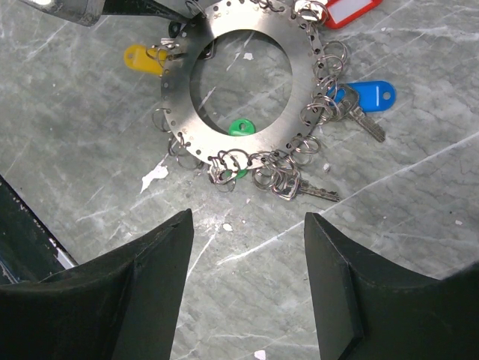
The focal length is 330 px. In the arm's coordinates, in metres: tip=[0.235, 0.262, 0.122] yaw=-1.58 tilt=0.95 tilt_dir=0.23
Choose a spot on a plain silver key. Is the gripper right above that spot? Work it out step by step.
Plain silver key: pixel (313, 193)
Going straight down, the gripper lands at: (298, 207)
Gap right in the image ≈ 0.012 m
Gap up in the image ≈ 0.011 m
Image right, in the arm's axes = (cos(yaw), sin(yaw)) = (cos(-1.58), sin(-1.58)) = (-0.009, -1.000)
Image up, in the arm's axes = (-sin(yaw), cos(yaw)) = (1.000, -0.009)
Move = gap right * image right + gap up * image up = 0.012 * (-0.009, -1.000) + 0.011 * (1.000, -0.009) = (0.011, -0.012) m
Target = tip + move = (0.235, 0.262) + (0.011, -0.012) = (0.246, 0.250) m
Distance to move = sqrt(0.011^2 + (-0.012)^2) = 0.016 m
Lined up (within 0.02 m)? 0.016 < 0.02, so yes
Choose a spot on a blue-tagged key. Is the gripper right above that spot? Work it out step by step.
Blue-tagged key: pixel (373, 94)
Going straight down, the gripper lands at: (298, 207)
Gap right in the image ≈ 0.056 m
Gap up in the image ≈ 0.084 m
Image right, in the arm's axes = (cos(yaw), sin(yaw)) = (cos(-1.58), sin(-1.58)) = (-0.009, -1.000)
Image up, in the arm's axes = (-sin(yaw), cos(yaw)) = (1.000, -0.009)
Move = gap right * image right + gap up * image up = 0.056 * (-0.009, -1.000) + 0.084 * (1.000, -0.009) = (0.083, -0.057) m
Target = tip + move = (0.235, 0.262) + (0.083, -0.057) = (0.318, 0.205) m
Distance to move = sqrt(0.083^2 + (-0.057)^2) = 0.101 m
Lined up (within 0.02 m)? 0.101 >= 0.02, so no
